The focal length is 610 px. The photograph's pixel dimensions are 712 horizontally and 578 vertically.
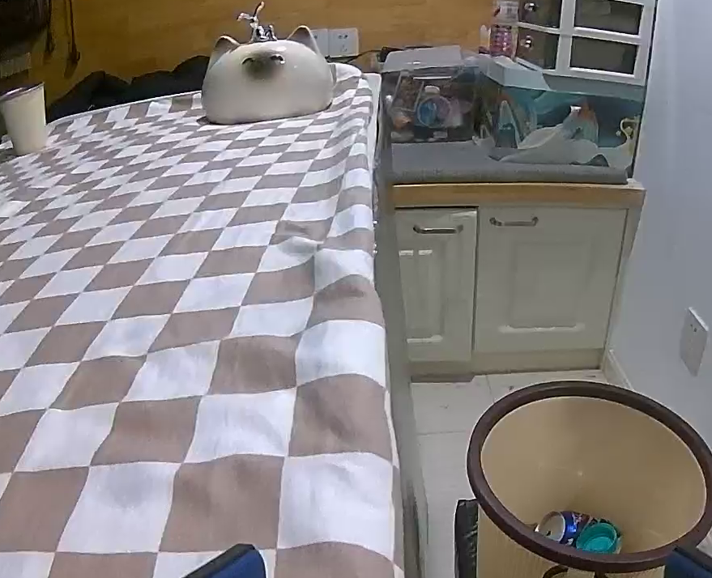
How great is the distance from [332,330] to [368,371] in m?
0.03

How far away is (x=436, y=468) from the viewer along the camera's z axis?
123.0 cm

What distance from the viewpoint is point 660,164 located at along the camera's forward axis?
1.15m

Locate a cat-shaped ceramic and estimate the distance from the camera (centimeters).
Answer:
(268, 83), 75.6 centimeters

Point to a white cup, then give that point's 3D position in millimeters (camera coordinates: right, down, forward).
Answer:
[24, 118], at (-532, -292, 836)

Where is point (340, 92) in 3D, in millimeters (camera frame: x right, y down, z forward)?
(-30, -289, 859)

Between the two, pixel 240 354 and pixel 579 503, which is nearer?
pixel 240 354

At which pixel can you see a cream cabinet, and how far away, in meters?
(513, 281), 1.377 meters

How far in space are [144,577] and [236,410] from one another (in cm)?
8.1

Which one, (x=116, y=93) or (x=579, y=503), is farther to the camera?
(x=116, y=93)

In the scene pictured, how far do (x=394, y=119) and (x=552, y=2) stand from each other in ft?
1.55

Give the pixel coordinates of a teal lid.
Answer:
[599,539]

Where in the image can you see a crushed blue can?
(562, 526)

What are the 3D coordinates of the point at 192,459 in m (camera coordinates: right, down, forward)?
(-0.061, 0.059, 0.208)

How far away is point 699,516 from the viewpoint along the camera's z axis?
0.47 meters

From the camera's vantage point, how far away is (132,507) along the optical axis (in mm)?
189

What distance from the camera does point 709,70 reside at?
91.6cm

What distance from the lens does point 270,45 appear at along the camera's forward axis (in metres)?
0.76

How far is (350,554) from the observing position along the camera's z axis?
0.533ft

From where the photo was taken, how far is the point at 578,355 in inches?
58.02

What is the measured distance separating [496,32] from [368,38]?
1.432ft

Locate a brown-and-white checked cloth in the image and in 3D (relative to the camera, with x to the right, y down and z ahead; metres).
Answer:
[86,322], at (-0.153, 0.012, 0.318)

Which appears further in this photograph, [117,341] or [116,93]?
[116,93]
